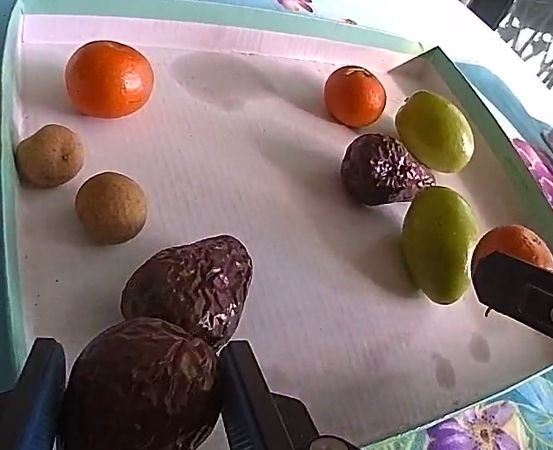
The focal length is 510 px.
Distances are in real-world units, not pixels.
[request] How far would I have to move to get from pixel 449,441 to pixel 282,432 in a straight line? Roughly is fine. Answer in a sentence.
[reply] The distance is about 15 cm.
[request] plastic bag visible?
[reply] No.
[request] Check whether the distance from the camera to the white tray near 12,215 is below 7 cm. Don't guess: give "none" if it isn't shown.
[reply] No.
